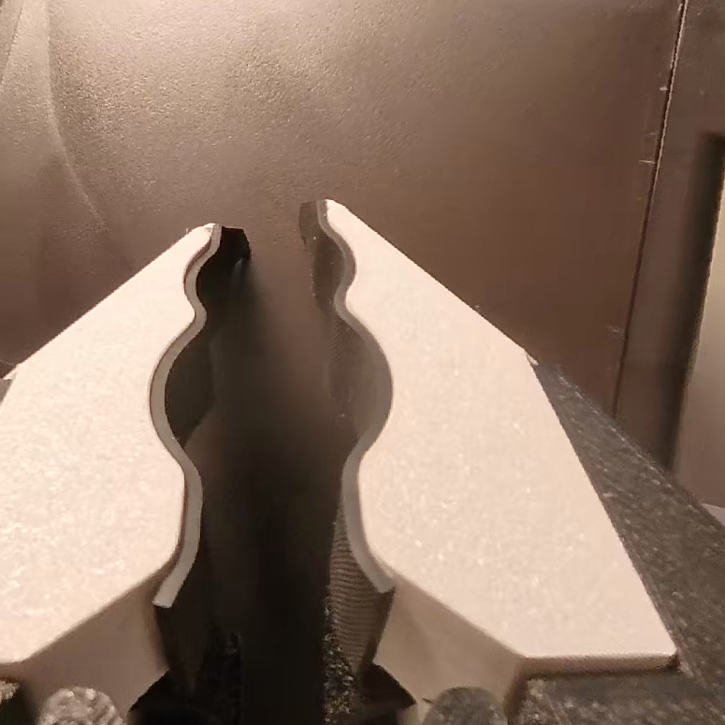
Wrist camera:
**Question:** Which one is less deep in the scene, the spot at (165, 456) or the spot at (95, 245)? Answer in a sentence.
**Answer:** Between the spot at (165, 456) and the spot at (95, 245), the one closer to the camera is the spot at (165, 456).

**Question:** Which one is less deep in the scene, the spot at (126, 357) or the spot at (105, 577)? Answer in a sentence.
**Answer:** Between the spot at (126, 357) and the spot at (105, 577), the one closer to the camera is the spot at (105, 577).

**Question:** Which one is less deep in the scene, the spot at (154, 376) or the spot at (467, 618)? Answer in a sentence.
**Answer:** Between the spot at (154, 376) and the spot at (467, 618), the one closer to the camera is the spot at (467, 618).

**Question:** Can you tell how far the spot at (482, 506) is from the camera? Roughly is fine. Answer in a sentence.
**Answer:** The image puts the spot at (482, 506) at a depth of 0.08 m.

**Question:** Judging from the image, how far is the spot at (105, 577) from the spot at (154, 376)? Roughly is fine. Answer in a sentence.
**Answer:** The estimated distance from the spot at (154, 376) to the spot at (105, 577) is 0.03 m.

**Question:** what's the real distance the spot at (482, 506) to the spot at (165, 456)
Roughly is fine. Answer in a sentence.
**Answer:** Measured in 3D, the distance from the spot at (482, 506) to the spot at (165, 456) is 0.03 m.

